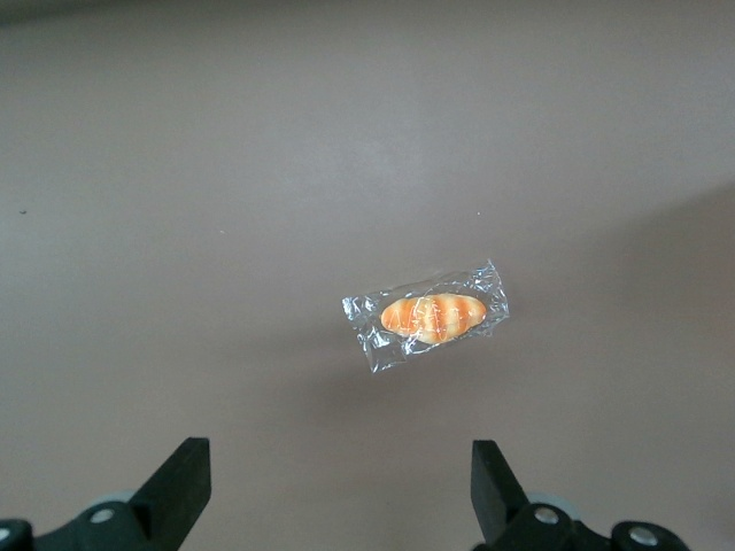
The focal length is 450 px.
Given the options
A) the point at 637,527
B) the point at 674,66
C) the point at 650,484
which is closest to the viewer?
the point at 637,527

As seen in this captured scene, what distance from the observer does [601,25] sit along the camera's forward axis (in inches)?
21.96

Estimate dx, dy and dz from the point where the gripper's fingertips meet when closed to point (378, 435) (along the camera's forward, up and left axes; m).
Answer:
(0.458, -0.163, -0.023)

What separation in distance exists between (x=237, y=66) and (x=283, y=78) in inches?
2.41

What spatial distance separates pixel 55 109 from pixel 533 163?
0.63m

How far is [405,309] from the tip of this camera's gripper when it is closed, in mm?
427

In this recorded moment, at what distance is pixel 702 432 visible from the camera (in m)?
0.61

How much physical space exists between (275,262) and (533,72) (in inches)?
16.33

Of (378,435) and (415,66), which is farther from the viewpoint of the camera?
(378,435)

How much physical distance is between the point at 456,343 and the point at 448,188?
20.7 centimetres

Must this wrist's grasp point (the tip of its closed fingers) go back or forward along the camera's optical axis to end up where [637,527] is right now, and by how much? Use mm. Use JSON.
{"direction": "back", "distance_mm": 63}

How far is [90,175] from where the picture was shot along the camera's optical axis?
589mm

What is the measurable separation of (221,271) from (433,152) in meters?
0.32

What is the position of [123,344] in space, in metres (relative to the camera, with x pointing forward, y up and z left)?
(0.614, -0.088, 0.342)

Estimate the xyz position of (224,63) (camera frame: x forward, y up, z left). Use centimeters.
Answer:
(57.0, 28.1, 18.8)

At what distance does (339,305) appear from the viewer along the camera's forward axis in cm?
60.3

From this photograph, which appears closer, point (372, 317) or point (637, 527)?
point (637, 527)

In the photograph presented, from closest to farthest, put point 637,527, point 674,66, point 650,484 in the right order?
point 637,527 < point 674,66 < point 650,484

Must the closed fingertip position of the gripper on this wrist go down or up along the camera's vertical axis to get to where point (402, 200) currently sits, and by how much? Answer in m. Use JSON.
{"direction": "up", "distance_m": 0.159}

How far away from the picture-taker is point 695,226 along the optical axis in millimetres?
583

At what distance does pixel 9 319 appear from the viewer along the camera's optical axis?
61.2 centimetres

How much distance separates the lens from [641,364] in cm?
60.4

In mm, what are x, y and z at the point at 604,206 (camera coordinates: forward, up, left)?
(583, 99, -308)

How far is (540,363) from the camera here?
606 mm

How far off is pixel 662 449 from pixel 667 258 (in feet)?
0.87

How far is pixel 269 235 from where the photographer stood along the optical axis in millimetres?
594
